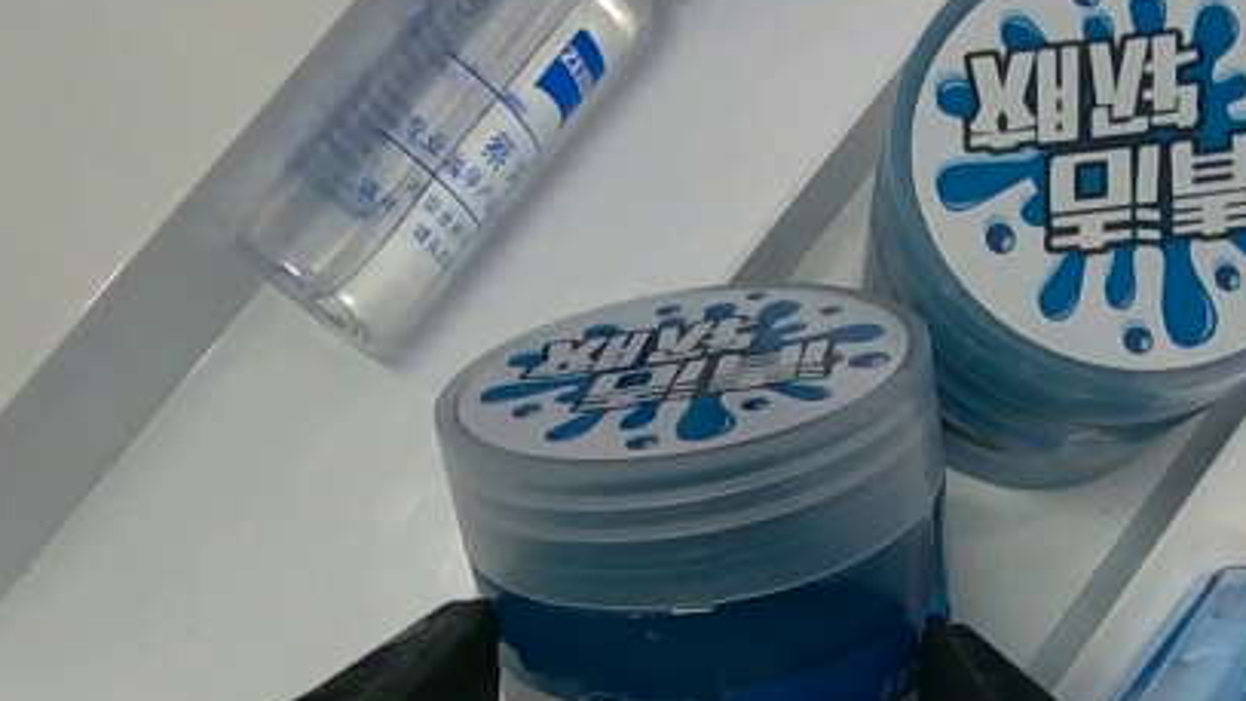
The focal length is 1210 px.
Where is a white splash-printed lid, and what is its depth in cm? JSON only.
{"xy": [720, 442], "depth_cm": 12.1}
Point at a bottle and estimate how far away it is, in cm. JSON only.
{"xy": [387, 197], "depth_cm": 20.4}
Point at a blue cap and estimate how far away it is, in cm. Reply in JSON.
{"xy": [1201, 696], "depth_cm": 20.1}
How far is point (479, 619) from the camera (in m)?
0.14
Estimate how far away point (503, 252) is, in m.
0.23
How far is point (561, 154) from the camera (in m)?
0.23
